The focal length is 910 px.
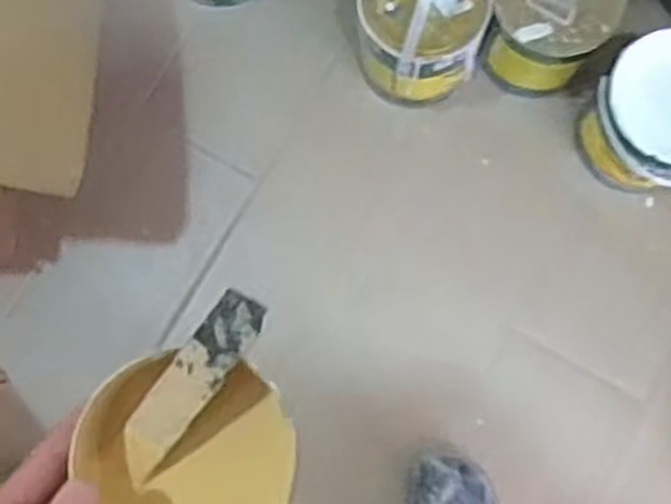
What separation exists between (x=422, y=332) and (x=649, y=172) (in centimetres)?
37.1

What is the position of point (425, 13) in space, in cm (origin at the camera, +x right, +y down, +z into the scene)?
(10.5, -28.0, 104.1)

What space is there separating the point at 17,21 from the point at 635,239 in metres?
0.818

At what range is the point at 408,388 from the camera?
1.242 meters

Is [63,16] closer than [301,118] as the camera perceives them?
Yes

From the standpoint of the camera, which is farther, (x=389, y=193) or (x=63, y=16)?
(x=389, y=193)

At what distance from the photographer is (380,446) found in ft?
4.065

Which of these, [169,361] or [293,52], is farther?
[293,52]

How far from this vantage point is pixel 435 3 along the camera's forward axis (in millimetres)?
1068

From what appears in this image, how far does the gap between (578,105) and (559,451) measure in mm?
464

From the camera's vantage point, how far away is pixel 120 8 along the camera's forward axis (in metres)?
1.315

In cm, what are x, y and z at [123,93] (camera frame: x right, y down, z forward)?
(-30.1, -22.5, 127.5)

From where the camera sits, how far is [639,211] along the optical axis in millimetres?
1223

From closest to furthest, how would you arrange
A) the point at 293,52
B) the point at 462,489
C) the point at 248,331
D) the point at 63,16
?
1. the point at 248,331
2. the point at 63,16
3. the point at 462,489
4. the point at 293,52

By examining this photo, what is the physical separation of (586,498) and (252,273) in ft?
1.724

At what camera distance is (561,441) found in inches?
47.71

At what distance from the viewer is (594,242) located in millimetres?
1211

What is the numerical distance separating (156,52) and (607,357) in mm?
749

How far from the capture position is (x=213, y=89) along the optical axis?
126.3 centimetres

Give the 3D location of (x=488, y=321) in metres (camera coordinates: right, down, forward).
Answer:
(0.207, 0.092, 1.233)

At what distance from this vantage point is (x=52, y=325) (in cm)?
124.5

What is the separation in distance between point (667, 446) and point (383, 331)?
0.392m

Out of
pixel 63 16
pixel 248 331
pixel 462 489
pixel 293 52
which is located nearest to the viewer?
pixel 248 331
